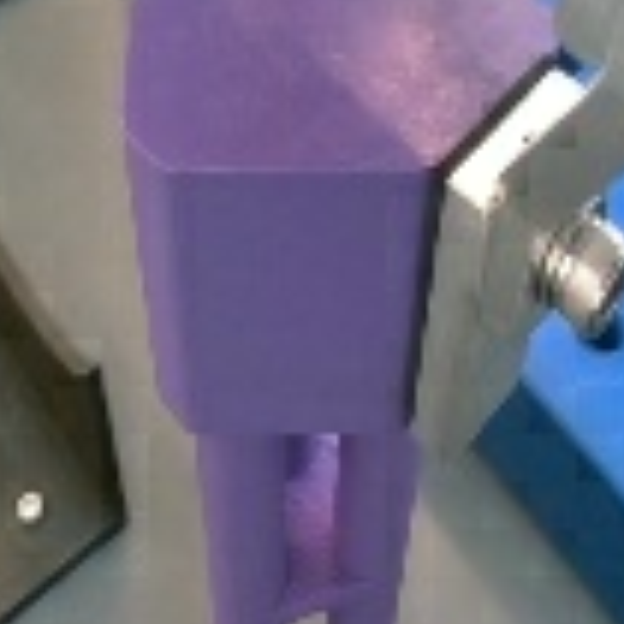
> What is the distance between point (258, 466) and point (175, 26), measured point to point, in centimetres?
5.6 cm
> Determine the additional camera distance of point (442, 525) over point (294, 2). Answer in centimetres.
24.7 cm
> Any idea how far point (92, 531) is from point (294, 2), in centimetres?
26.6 cm
